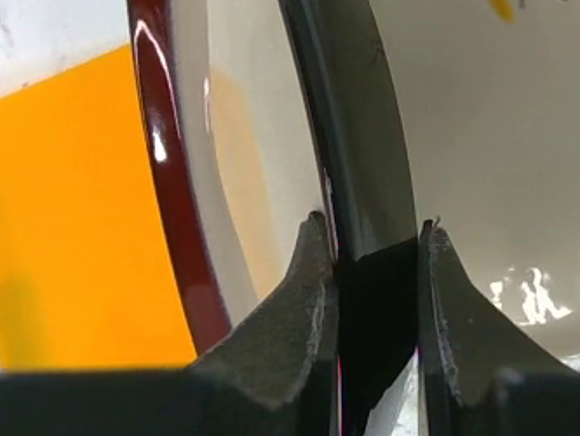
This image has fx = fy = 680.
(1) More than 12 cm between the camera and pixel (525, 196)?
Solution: yes
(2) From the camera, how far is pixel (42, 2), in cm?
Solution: 41.3 cm
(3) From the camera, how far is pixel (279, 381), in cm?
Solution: 7.3 cm
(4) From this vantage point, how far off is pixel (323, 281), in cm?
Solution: 11.0 cm
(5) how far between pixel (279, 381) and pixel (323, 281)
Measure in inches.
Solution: 1.5 in
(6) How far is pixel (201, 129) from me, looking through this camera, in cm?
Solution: 27.1 cm
